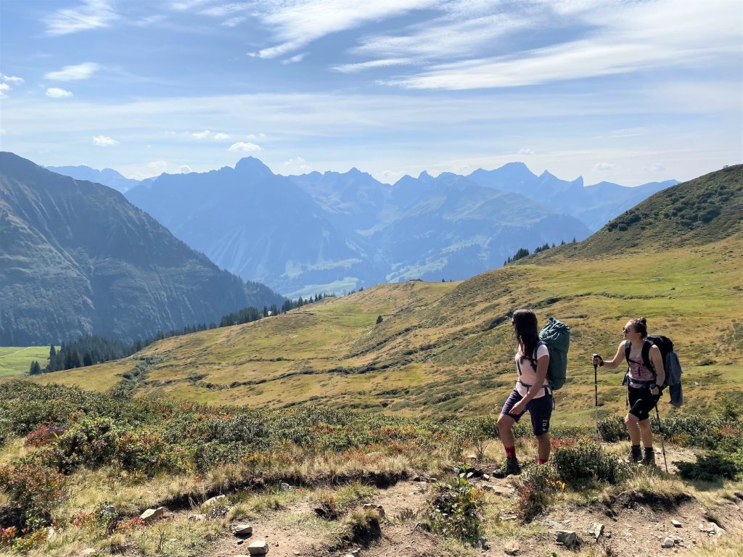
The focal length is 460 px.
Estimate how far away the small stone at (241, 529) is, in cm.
785.9
